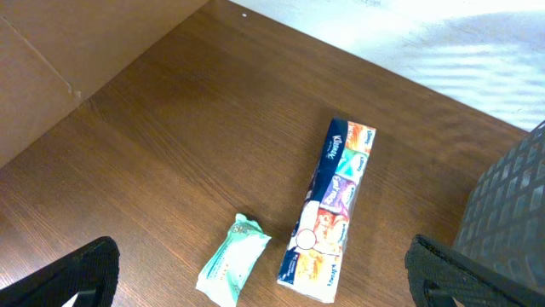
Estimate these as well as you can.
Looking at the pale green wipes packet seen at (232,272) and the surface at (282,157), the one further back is the surface at (282,157).
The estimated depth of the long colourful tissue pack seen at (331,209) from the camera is 15.0 in.
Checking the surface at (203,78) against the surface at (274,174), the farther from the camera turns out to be the surface at (203,78).
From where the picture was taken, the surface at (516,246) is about 9.7 in away.
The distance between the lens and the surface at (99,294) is 3.2 in.
